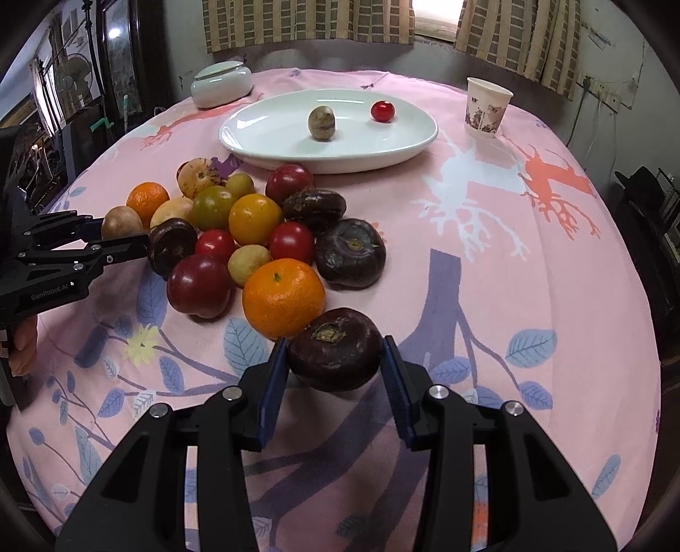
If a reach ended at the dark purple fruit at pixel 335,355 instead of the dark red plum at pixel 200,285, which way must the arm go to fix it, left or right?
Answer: Left.
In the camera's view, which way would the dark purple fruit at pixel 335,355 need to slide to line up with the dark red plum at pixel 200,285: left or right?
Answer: Left.
